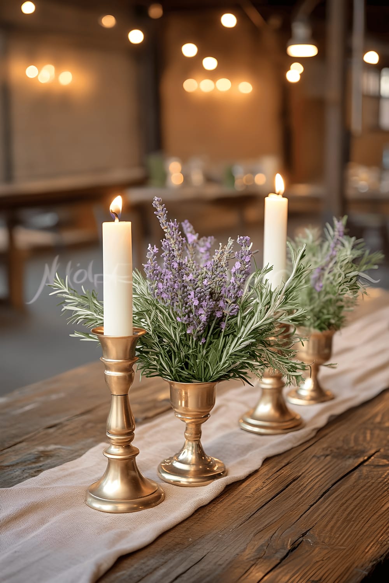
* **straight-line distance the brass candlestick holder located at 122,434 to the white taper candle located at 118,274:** 17.7 cm
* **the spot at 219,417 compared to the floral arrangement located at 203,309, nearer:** the floral arrangement located at 203,309
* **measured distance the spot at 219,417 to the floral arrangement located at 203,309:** 32.7 cm
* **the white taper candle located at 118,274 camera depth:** 109.7 cm
